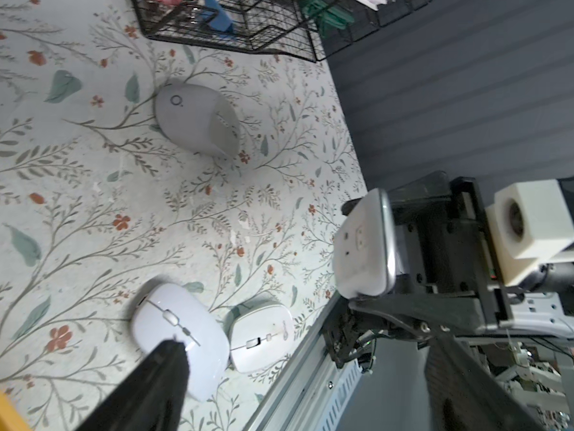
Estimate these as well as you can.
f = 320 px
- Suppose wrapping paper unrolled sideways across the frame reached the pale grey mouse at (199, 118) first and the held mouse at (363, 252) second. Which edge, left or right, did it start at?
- left
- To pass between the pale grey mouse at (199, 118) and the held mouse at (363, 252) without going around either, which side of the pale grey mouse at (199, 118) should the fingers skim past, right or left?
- right
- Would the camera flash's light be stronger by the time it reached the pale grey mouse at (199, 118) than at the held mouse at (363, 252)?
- no
